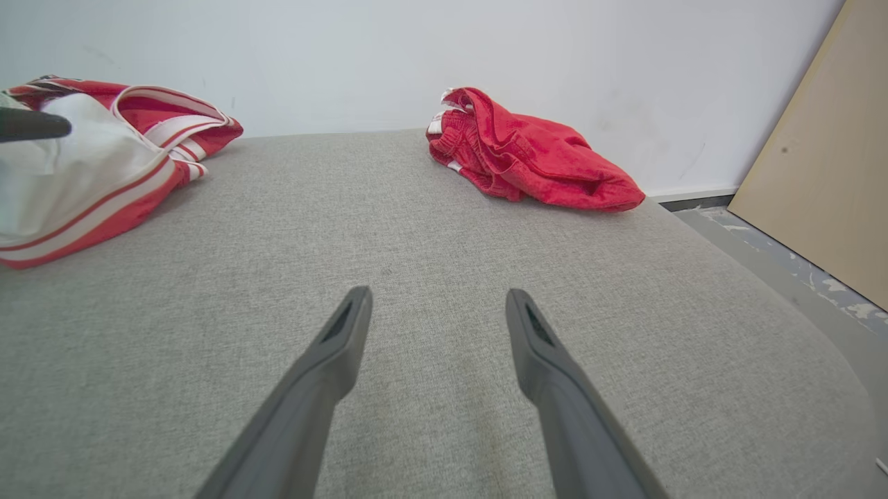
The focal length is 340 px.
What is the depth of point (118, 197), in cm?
20.9
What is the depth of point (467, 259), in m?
0.226
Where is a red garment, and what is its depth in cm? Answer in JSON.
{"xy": [522, 154], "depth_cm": 26.4}
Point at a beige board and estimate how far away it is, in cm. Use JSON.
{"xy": [812, 195], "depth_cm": 81.4}
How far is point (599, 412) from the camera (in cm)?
6.8
